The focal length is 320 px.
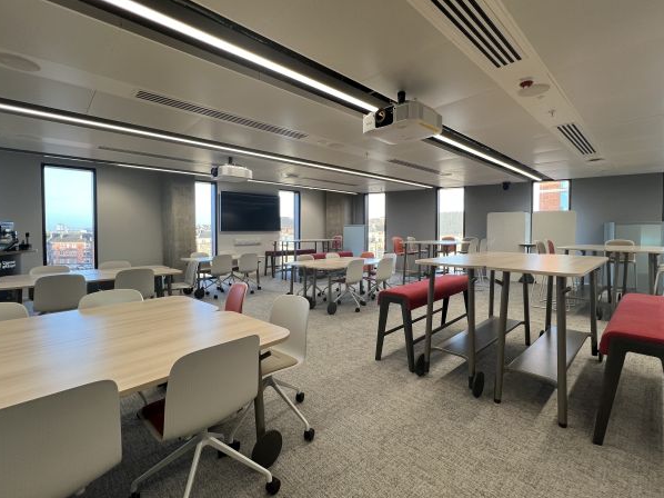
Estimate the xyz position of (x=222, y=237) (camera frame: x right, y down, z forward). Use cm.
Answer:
(-304, -36, 916)

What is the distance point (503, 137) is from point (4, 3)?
16.3ft

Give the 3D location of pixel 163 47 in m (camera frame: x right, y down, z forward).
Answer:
(-1.18, -1.43, 2.28)

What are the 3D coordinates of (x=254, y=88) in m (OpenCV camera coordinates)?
(-0.71, -1.49, 2.96)

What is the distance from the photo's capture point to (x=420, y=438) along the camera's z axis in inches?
80.3

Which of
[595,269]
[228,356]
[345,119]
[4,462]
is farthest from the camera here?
[345,119]

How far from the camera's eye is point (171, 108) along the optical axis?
3.45 metres

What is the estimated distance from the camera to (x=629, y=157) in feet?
17.9

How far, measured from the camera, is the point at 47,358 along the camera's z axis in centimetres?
148

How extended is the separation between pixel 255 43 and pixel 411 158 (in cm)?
407

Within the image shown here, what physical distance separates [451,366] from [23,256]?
772 cm

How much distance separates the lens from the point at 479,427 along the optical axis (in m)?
2.14

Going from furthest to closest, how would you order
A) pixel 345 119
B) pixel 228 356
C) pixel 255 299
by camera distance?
1. pixel 255 299
2. pixel 345 119
3. pixel 228 356

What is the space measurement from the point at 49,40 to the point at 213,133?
2.25 meters

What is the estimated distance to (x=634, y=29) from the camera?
78.7 inches

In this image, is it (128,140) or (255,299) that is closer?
(128,140)

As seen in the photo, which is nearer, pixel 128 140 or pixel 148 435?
pixel 148 435

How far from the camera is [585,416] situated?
2213 mm

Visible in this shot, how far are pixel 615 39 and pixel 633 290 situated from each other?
5865 mm

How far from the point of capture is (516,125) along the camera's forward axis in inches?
153

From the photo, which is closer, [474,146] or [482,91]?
[482,91]

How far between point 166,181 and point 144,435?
6828 mm

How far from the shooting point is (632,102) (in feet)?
10.3
